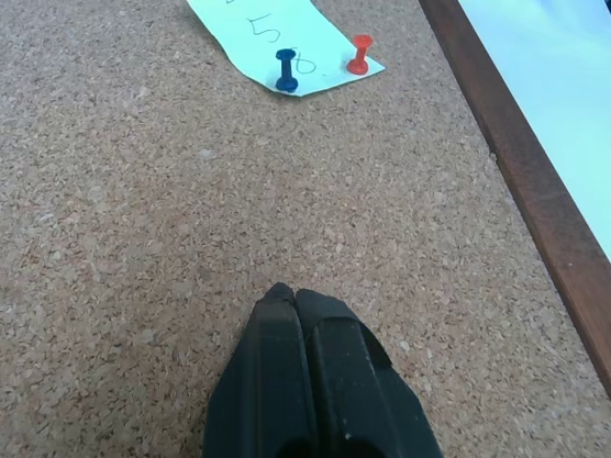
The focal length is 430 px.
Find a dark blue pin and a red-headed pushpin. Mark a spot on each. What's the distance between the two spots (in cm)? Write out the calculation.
Dark blue pin: at (287, 82), depth ≈ 14.7 cm
Red-headed pushpin: at (358, 66), depth ≈ 15.9 cm
Offset across the image ≈ 3.0 cm
Depth offset = 15.9 − 14.7 = 1.2 cm
Straight-line distance = √(offset across the image² + depth offset²) = √(3.0² + 1.2²) = 3.2 cm
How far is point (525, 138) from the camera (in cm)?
14.8
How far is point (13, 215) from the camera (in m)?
0.112
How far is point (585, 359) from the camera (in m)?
0.105
